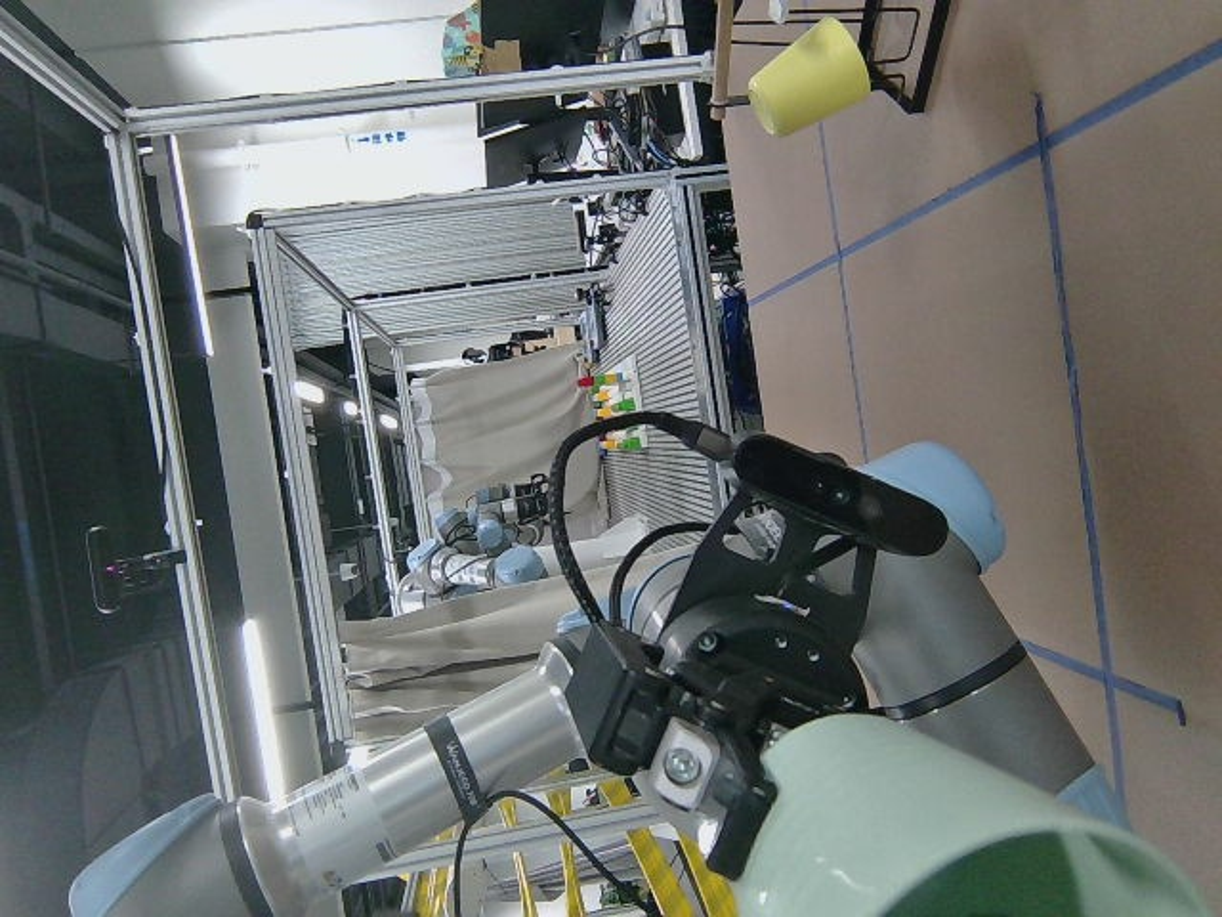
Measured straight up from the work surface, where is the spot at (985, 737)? 0.225 m
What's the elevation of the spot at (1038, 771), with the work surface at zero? 0.207 m
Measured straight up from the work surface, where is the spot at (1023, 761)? 0.212 m
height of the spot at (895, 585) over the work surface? 0.250 m
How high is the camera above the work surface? 0.407 m
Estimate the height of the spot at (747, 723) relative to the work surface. 0.353 m
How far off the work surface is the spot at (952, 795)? 0.325 m
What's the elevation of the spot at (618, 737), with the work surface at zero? 0.392 m
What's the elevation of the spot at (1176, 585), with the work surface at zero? 0.000 m
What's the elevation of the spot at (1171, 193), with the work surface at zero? 0.000 m
